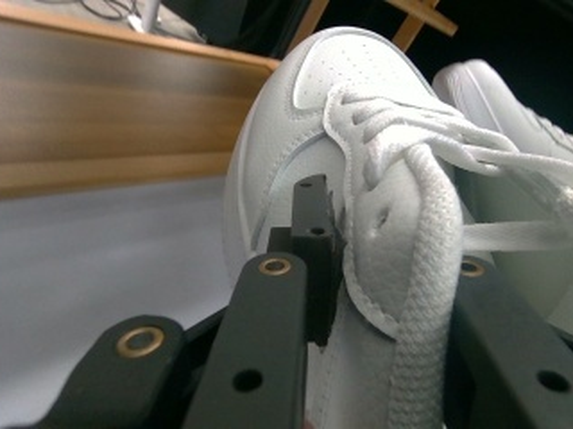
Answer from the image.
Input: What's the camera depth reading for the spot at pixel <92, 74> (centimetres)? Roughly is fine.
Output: 36 centimetres.
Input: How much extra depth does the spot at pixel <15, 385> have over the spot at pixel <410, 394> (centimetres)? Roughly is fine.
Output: 11 centimetres.
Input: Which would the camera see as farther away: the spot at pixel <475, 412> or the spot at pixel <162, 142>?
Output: The spot at pixel <162, 142>.
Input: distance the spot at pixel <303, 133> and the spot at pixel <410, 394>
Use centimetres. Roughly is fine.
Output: 11 centimetres.
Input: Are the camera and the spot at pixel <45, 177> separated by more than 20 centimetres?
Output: Yes.
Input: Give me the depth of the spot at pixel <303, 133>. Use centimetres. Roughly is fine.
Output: 15 centimetres.
